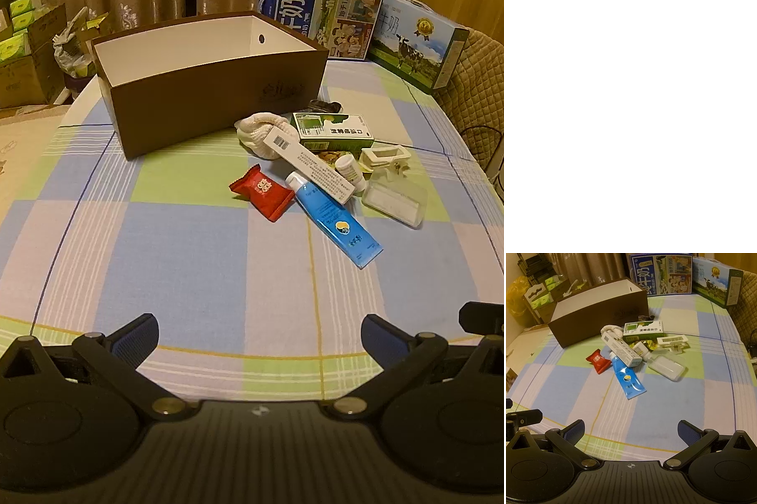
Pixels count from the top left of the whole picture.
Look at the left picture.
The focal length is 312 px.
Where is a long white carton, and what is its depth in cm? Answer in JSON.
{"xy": [311, 164], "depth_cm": 36.1}
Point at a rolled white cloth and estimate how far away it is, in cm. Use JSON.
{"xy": [261, 130], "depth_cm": 39.9}
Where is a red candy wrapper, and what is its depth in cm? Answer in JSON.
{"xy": [261, 192], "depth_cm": 36.1}
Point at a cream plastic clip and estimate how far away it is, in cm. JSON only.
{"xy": [384, 157], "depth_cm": 42.2}
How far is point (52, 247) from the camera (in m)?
0.31
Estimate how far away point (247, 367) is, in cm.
26.2
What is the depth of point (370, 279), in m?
0.33
